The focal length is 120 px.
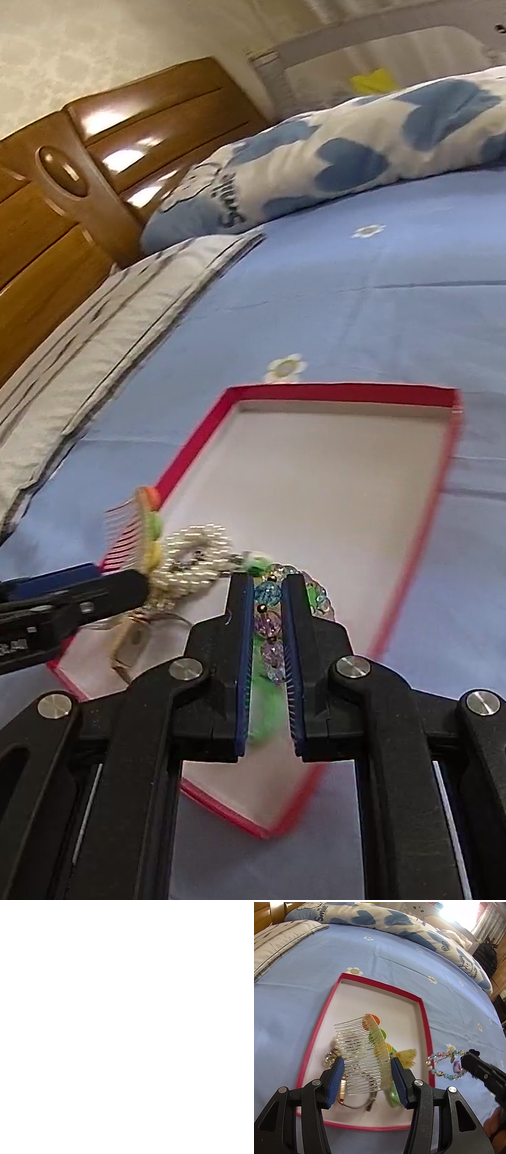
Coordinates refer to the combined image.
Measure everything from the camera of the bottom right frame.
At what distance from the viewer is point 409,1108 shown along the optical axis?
0.07 metres

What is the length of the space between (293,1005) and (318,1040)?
10.1cm

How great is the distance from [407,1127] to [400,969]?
42.7cm

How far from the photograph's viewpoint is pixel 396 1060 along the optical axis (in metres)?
0.11

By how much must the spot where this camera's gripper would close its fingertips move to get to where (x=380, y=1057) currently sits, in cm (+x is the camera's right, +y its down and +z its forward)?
(1.5, -0.6, -0.5)

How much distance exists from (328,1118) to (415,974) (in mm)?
472

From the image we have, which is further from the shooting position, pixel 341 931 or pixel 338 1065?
pixel 341 931

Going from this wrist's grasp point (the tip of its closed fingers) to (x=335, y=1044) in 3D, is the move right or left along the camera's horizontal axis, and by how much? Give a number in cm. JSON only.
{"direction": "left", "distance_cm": 5.8}

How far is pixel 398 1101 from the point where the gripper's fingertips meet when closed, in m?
0.10

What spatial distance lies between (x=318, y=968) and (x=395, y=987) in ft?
0.69

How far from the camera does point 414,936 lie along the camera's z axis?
594 millimetres

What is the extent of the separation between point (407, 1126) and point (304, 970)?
401 millimetres

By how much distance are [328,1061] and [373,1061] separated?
0.259 ft

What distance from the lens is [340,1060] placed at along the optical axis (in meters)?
0.11

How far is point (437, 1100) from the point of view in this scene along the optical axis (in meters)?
0.07

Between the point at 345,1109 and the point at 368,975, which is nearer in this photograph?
the point at 345,1109

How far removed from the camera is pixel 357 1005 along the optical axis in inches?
9.53

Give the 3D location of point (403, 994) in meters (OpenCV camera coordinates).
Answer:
(0.060, -0.084, 0.293)

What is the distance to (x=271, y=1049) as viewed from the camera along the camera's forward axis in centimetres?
13.6

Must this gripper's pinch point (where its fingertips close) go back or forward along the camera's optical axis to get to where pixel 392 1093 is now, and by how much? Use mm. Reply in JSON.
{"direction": "forward", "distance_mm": 38}

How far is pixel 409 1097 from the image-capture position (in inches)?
2.73

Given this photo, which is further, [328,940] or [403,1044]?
[328,940]

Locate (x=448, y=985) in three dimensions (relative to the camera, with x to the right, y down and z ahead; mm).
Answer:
(328, -196, 471)

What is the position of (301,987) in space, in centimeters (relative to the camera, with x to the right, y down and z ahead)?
(-17.5, -9.5, 21.8)

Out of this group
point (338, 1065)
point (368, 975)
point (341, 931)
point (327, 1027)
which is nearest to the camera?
point (338, 1065)

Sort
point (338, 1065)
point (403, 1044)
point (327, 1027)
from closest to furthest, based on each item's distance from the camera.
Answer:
1. point (338, 1065)
2. point (327, 1027)
3. point (403, 1044)

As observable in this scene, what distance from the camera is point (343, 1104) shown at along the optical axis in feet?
0.43
